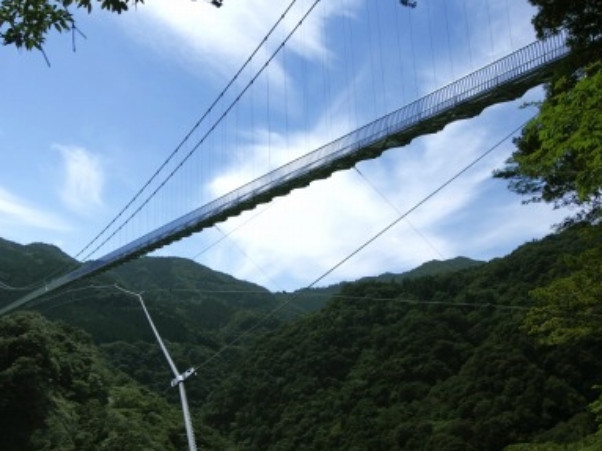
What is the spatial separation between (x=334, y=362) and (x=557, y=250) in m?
17.2

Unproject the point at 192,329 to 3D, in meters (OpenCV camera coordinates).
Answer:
(-9.80, 9.37, 50.54)

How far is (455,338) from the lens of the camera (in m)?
36.9

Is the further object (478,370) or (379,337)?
(379,337)

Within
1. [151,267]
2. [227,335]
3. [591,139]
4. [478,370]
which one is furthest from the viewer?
[151,267]

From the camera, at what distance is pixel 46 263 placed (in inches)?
2562

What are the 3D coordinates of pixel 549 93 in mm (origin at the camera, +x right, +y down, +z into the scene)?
(2786, -1477, 6603)

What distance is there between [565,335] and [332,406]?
32559mm

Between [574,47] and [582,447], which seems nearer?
[574,47]

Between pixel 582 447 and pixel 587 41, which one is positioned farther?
pixel 582 447

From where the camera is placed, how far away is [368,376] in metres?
38.4

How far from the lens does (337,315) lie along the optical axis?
4638cm

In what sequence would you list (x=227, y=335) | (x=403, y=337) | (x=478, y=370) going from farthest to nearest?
(x=227, y=335)
(x=403, y=337)
(x=478, y=370)

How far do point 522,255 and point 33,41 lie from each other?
38025 mm

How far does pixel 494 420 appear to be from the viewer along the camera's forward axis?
2732 centimetres

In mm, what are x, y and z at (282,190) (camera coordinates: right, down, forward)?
(-399, -692, 11635)

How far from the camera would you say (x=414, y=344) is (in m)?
37.8

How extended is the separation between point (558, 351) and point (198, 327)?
34.9 meters

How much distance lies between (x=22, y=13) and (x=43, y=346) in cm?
2434

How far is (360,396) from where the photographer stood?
36.8 metres

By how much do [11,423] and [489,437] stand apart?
21.0 m

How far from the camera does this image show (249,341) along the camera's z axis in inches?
2049

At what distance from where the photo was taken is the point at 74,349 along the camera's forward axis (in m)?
28.8
